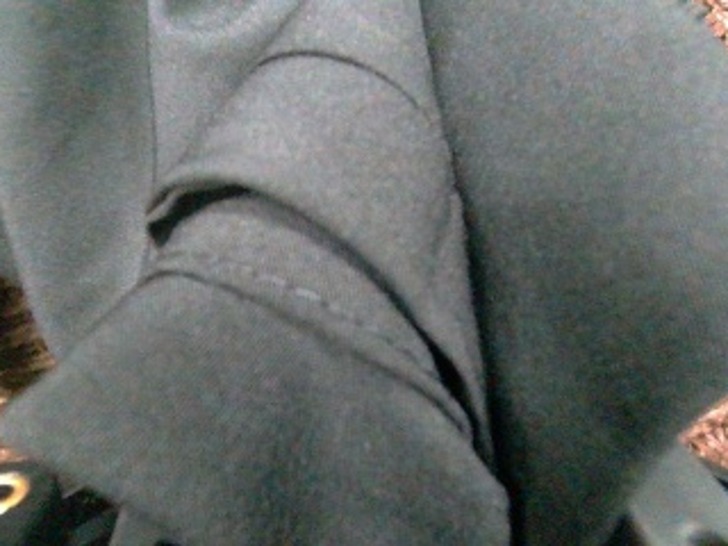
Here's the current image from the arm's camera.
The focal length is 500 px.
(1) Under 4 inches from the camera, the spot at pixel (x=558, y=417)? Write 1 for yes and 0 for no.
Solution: 1
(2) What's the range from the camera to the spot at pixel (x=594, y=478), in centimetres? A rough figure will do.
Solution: 6 centimetres.
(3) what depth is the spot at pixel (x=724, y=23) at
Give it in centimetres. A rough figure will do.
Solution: 26 centimetres.
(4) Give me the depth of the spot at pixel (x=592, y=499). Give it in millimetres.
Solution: 65 millimetres.
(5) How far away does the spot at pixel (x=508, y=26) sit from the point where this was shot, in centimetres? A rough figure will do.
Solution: 7 centimetres.
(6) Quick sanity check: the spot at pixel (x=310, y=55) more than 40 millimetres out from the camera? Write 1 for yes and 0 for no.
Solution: 1
